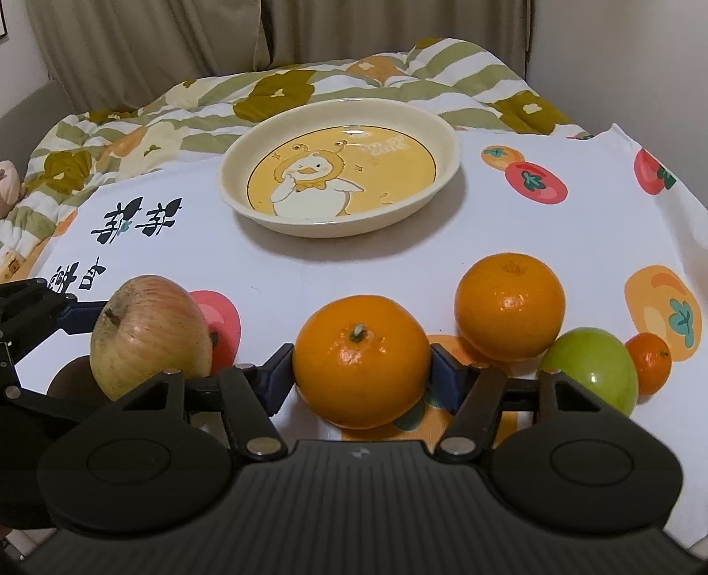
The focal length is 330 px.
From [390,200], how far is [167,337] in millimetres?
180

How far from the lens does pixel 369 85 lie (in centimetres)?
75.7

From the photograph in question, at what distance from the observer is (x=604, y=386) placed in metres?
0.101

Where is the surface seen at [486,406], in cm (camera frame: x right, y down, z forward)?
(3.1, 3.3, 7.1)

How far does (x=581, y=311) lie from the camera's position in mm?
174

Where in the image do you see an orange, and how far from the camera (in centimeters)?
[361, 361], 11.0 centimeters

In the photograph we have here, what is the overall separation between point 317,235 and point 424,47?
105.8 cm

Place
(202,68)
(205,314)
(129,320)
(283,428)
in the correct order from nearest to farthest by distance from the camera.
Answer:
(129,320) < (283,428) < (205,314) < (202,68)

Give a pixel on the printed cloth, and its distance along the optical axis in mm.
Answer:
(553, 248), 208 mm

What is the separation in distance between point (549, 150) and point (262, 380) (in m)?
0.345

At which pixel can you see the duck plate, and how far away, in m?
(341, 166), 0.277 m

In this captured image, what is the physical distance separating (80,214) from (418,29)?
128.3 cm

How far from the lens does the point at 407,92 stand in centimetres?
71.7

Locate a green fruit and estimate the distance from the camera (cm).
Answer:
(591, 369), 10.7 cm

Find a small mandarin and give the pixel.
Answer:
(648, 361)

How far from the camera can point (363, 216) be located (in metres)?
0.191

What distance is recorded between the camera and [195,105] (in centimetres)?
98.5

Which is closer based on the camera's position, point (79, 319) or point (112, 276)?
point (79, 319)

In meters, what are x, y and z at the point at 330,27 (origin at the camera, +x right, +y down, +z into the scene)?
(-0.107, -0.939, 1.007)

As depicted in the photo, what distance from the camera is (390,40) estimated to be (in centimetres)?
106.4

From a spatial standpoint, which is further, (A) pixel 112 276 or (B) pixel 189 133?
(B) pixel 189 133

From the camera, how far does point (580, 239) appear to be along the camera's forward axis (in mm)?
210
